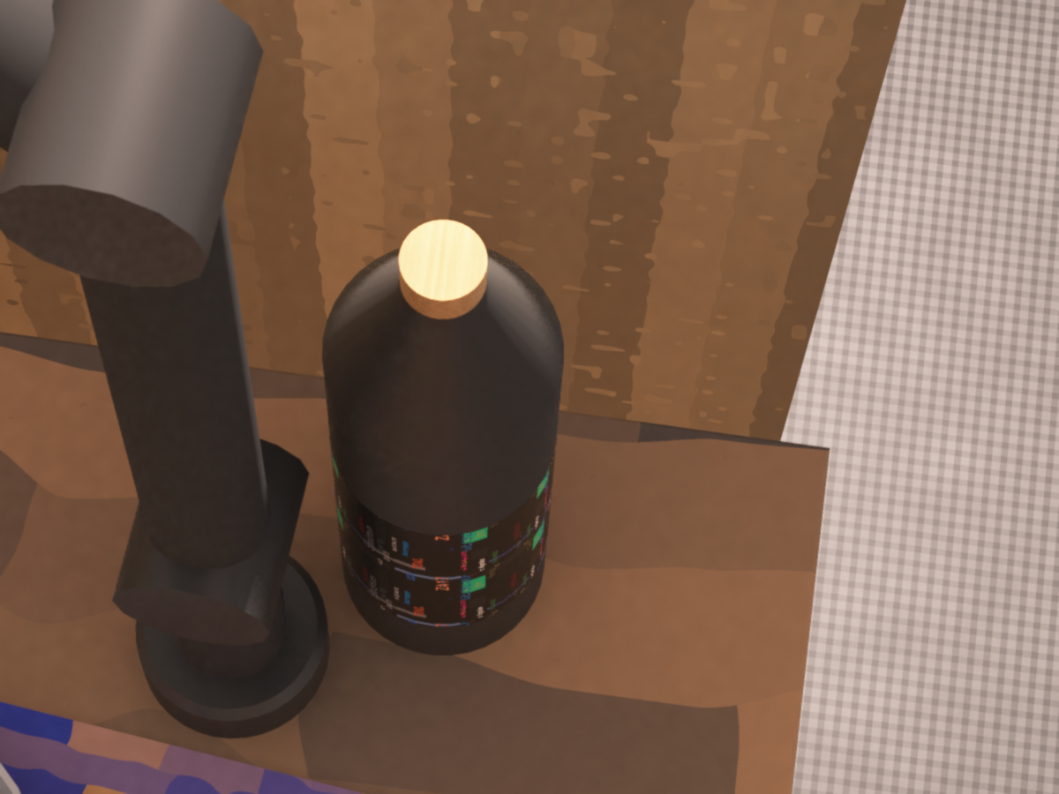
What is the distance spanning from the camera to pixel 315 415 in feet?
4.36

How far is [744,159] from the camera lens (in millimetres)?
1553

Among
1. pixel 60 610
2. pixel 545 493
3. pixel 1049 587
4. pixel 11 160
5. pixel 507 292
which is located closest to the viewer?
pixel 11 160

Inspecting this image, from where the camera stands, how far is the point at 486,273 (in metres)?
1.02

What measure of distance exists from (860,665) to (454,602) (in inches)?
42.95

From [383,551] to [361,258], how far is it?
569 millimetres

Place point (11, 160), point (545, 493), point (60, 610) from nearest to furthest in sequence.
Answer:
1. point (11, 160)
2. point (545, 493)
3. point (60, 610)

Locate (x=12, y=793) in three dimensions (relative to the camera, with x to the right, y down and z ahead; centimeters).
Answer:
(-21.1, 16.2, 122.5)

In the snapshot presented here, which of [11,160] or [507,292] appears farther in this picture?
[507,292]

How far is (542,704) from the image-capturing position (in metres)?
1.28

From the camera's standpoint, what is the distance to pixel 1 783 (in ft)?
4.03

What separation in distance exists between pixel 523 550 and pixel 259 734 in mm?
152

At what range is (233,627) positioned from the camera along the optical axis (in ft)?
3.75

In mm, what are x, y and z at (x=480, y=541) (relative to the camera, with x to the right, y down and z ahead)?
(-19, 56, 1160)

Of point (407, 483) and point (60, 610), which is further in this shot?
point (60, 610)

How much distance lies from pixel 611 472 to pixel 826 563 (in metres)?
1.00

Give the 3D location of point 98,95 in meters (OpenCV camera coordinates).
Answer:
(-0.116, -0.081, 0.808)

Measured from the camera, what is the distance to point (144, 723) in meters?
1.27

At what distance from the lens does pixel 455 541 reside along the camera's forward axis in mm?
1153

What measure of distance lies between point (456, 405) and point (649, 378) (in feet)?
2.59

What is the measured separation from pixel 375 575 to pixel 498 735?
10.4cm

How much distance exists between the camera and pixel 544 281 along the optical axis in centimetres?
172.9
